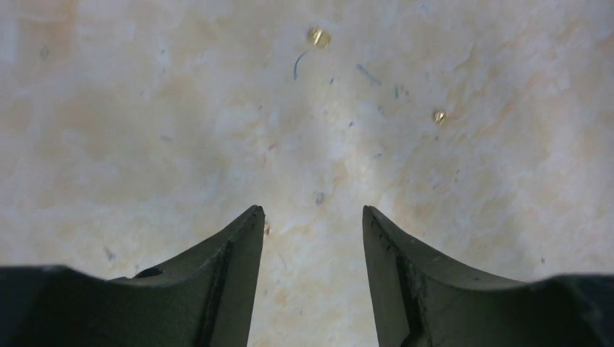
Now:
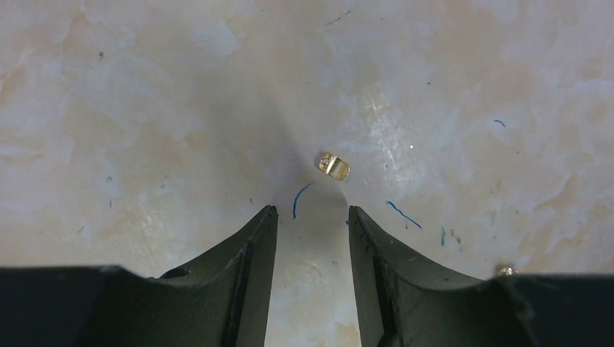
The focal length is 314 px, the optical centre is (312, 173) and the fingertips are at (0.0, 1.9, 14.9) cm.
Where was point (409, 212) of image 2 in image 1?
[372, 72]
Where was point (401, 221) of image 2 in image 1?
[368, 79]
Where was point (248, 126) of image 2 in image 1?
[260, 10]
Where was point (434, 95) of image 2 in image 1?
out of view
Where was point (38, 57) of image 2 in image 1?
out of view
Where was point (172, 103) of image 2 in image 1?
out of view
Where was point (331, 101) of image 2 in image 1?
out of view
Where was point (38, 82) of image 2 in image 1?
out of view
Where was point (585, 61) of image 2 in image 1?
out of view
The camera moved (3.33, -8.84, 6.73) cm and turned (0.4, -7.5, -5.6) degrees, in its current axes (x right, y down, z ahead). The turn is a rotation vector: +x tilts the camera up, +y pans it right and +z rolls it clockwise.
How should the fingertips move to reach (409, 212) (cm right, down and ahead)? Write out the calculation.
Same point in image 1: (372, 72)
Lens distortion: small
Corrected for the turn = (372, 72) rotated by (-0.4, 7.5, 5.6) degrees = (426, 79)
Shift in y = 79 - 212 = -133 px
Pixels from centre = 79 - 173 = -94 px
Depth = (focal length * move down - pixels from centre * move ahead) / shift = (314 * (-8.84) - (-94) * 6.73) / (-133) = (-2775.76 - (-632.62)) / (-133) = -2143.14 / (-133) = 16.1 cm
Right of the camera = (x - centre x) * depth / focal length = (409 - 312) * 16.1 / 314 = 5.0 cm
Down from the camera = (y - centre y) * depth / focal length = (212 - 173) * 16.1 / 314 = 2.0 cm
From the fingertips = (right, down, depth) - fingertips = (5.0, 2.0, 16.1) - (0.0, 1.9, 14.9) = (5.0, 0.1, 1.2) cm
If I closed now, would that point be between the fingertips? no
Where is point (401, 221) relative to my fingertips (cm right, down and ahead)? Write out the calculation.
Same point in image 1: (368, 79)
Lens distortion: small
Corrected for the turn = (368, 79) rotated by (-0.4, 7.5, 5.6) degrees = (421, 86)
Shift in y = 86 - 221 = -135 px
Pixels from centre = 86 - 173 = -87 px
Depth = (focal length * move down - pixels from centre * move ahead) / shift = (314 * (-8.84) - (-87) * 6.73) / (-135) = (-2775.76 - (-585.51)) / (-135) = -2190.25 / (-135) = 16.2 cm
Right of the camera = (x - centre x) * depth / focal length = (401 - 312) * 16.2 / 314 = 4.6 cm
Down from the camera = (y - centre y) * depth / focal length = (221 - 173) * 16.2 / 314 = 2.5 cm
From the fingertips = (right, down, depth) - fingertips = (4.6, 2.5, 16.2) - (0.0, 1.9, 14.9) = (4.6, 0.6, 1.3) cm
If I closed now, would that point be between the fingertips? maybe
